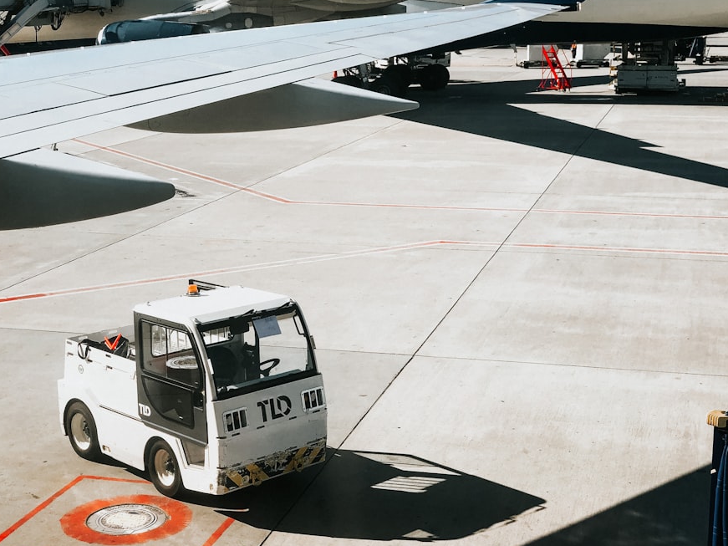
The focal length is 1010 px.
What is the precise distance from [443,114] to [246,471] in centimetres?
2560

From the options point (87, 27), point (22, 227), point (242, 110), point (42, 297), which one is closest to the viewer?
point (22, 227)

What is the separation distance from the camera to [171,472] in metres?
9.13

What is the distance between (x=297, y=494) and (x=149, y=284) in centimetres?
717

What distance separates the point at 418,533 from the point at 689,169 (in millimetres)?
17577

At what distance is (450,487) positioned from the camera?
9.18m

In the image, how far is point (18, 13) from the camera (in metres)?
33.9

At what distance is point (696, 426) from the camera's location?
34.2 feet

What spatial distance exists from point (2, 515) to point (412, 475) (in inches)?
144

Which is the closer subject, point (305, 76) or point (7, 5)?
point (305, 76)

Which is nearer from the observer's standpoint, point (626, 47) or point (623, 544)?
point (623, 544)

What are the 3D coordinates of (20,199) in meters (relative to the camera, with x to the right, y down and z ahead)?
(-2.02, -0.43, 5.92)

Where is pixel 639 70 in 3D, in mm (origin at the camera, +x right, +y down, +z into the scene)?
(10046, -7370, 36969)

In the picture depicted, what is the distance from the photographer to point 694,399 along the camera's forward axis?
11096mm

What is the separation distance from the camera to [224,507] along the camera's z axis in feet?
29.1

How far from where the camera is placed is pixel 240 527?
850cm

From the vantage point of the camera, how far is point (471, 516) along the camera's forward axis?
28.5 ft

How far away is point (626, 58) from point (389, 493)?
33.0 meters

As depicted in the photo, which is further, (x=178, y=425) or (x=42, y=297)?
(x=42, y=297)

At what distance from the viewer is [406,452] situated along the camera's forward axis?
32.5 feet

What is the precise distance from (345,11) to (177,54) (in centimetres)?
2744

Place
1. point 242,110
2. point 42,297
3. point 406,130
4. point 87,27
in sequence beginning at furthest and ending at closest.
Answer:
point 87,27 → point 406,130 → point 42,297 → point 242,110

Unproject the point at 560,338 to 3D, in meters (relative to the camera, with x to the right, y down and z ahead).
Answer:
(2.52, 0.84, 13.05)
